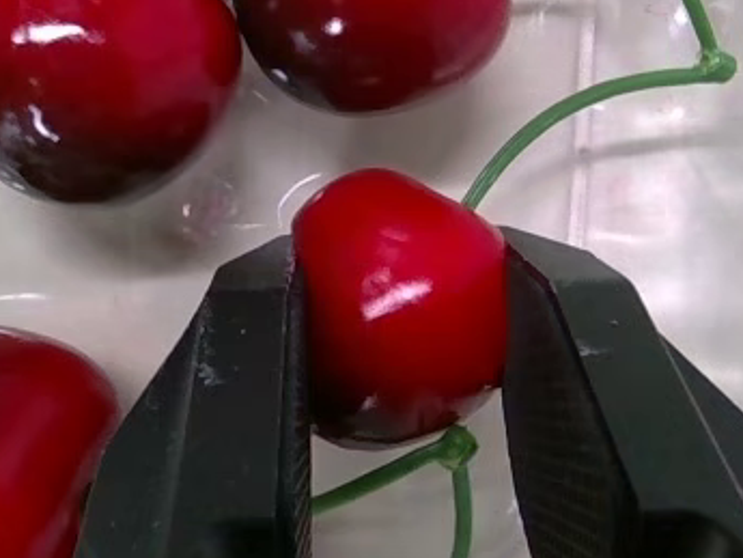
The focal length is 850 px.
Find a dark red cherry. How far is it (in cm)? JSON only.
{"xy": [403, 274], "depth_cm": 8.6}
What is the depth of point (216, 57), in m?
0.093
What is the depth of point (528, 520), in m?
0.082
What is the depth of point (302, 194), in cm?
11.4
